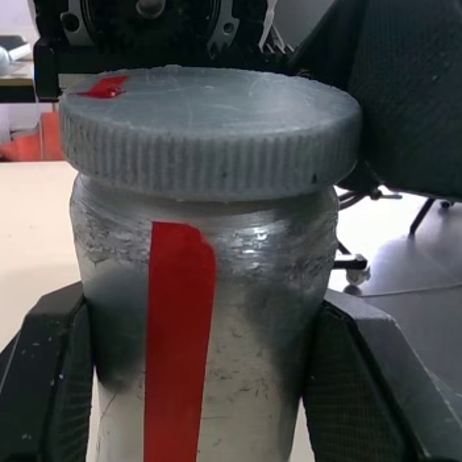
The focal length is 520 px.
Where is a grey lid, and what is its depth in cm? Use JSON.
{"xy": [188, 133], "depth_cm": 6.3}
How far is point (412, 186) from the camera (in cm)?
6.8
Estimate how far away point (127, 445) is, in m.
0.089
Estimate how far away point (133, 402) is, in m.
0.084
